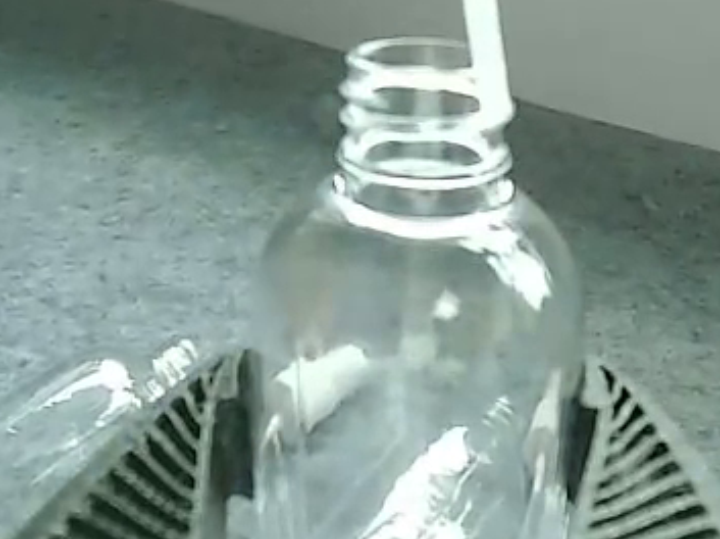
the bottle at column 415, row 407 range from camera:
10.5 cm
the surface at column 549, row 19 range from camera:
46.3 cm
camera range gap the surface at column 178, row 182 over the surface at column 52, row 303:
6.9 cm
